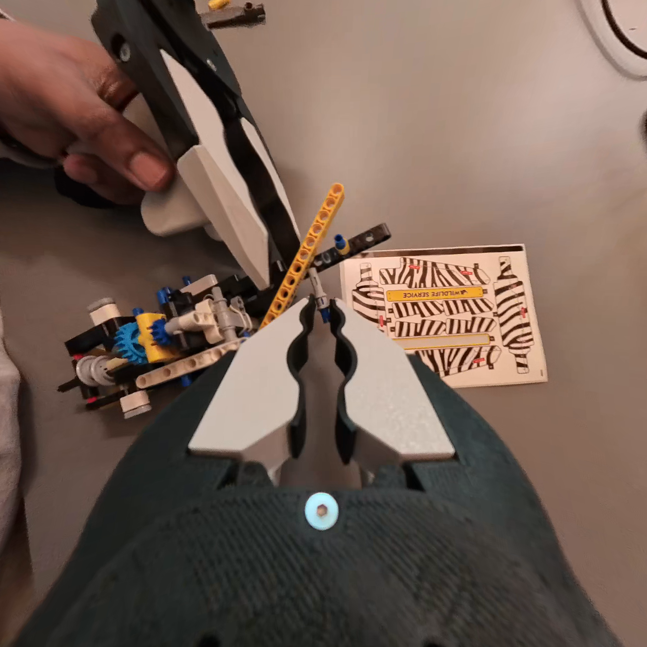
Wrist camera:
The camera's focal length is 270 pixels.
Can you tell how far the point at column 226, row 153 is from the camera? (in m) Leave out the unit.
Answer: 0.126
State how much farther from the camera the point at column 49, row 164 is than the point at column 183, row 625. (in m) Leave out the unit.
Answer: 0.143
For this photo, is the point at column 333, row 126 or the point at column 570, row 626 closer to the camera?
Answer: point at column 570, row 626
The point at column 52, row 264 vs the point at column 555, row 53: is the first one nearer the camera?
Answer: Yep
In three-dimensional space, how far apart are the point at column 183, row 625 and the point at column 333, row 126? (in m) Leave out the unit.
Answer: 0.269
